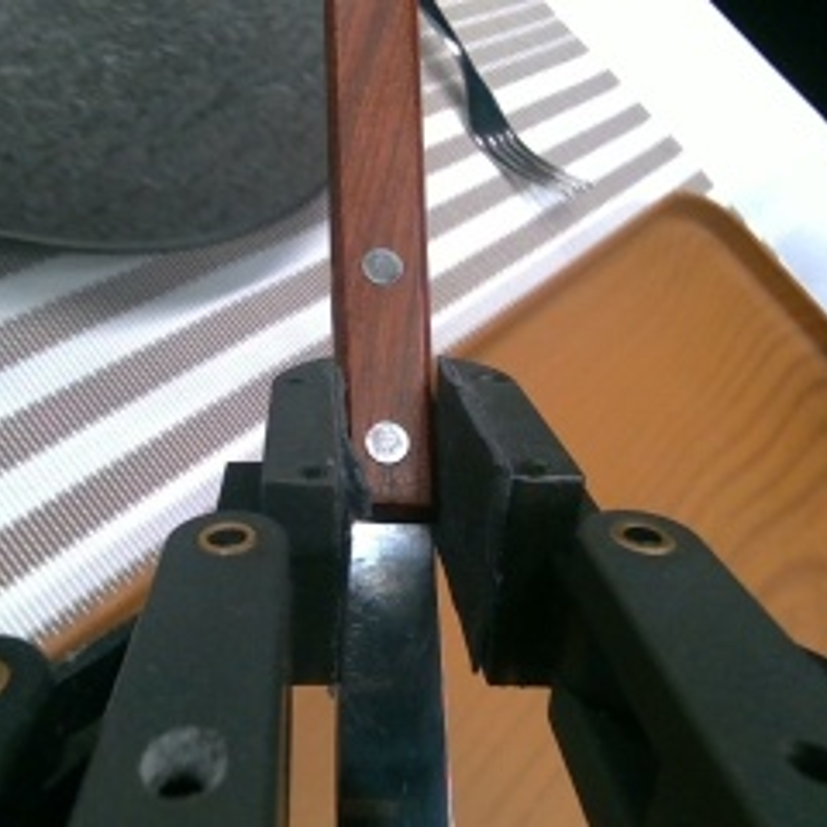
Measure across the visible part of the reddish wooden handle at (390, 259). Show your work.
Physical span ≈ 1.3 cm
Opposite edges: (330, 261), (427, 258)
Span in pixels = √((427 - 330)² + (261 - 258)²) = 97 px
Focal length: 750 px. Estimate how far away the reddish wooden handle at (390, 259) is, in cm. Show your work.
Distance = focal length · physical span / span in pixels = 750 · 1.3 / 97 = 10.1 cm
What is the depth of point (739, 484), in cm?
26.4
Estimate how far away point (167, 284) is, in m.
0.211
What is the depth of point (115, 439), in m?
0.185
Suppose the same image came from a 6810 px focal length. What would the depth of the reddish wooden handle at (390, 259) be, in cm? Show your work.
Distance = focal length · physical span / span in pixels = 6810 · 1.3 / 97 = 91.3 cm
